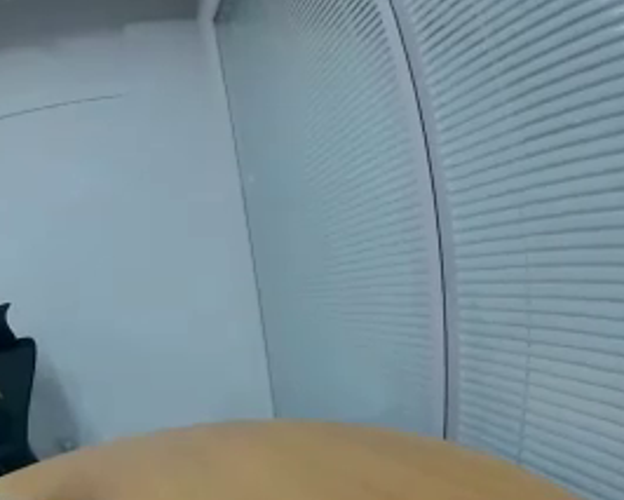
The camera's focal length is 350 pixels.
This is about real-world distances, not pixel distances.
pixel (106, 487) to pixel (45, 416) dist: 145cm
depth reading for pixel (219, 50): 178cm
pixel (45, 416) depth value: 132cm
pixel (240, 210)/pixel (106, 487) closer to camera: pixel (106, 487)
sensor-to-pixel (41, 174) distance: 154cm
spatial distance pixel (432, 228) to pixel (219, 50): 161cm
